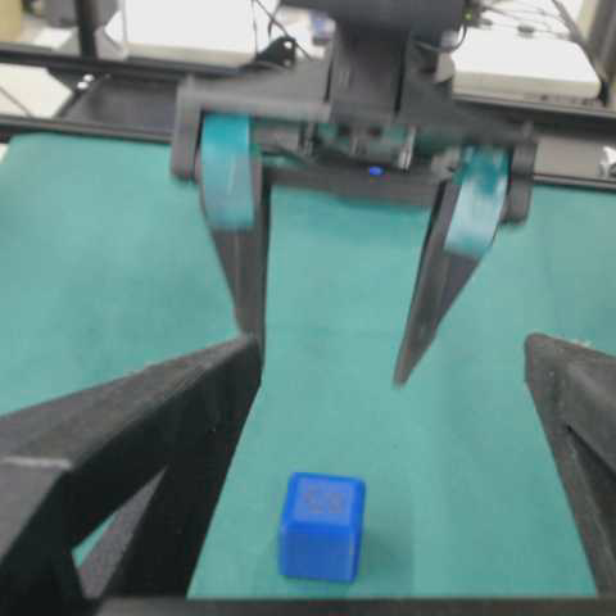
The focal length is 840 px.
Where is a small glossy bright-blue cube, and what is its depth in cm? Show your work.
Location: (321, 525)
Edge pixels: (315, 578), (325, 477)
Size in the image = √((325 − 315)² + (578 − 477)²) = 101 px
Physical size ≈ 4.6 cm
Distance = focal length × physical size / size in the image = 840 × 4.6 / 101 = 38.3 cm
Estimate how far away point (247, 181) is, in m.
0.278
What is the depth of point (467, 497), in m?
0.438
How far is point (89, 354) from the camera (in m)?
0.492
